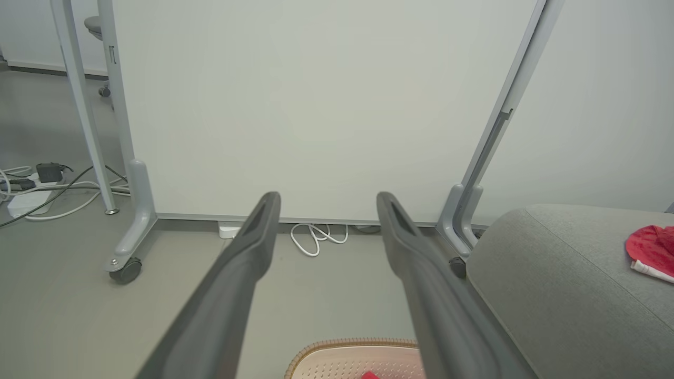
Prompt: nearer the camera? point <366, 334> or point <69, 118>
Response: point <366, 334>

Prompt: is point <300, 247> more distant from the lens than point <353, 44>
Response: yes

Prompt: Please tell me whether point <564, 236> or point <457, 237> is farther from the camera.
Response: point <457, 237>

Prompt: Less than 100 centimetres between the lens and point <233, 158>?
Response: yes

Prompt: Give me the direct distance from point <564, 236> to point <233, 158>. Give it in cm. Number only.
Response: 75.7

Prompt: Report the point-to-point distance between point <366, 334> and point <69, 118>. Give it in cm. Number only.
Response: 188.3

